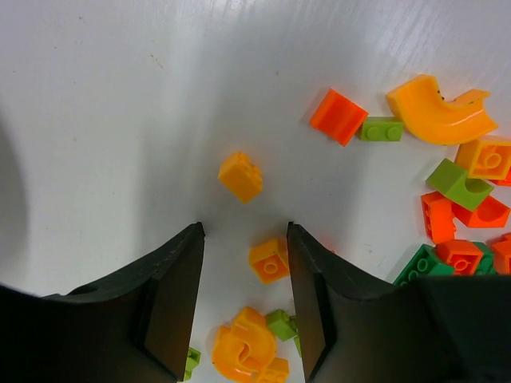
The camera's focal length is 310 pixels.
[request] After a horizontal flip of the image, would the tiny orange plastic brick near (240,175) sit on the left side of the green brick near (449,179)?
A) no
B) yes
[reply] A)
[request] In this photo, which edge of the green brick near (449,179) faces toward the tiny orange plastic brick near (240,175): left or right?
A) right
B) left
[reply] B)
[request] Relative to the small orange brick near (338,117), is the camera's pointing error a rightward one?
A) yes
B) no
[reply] B)
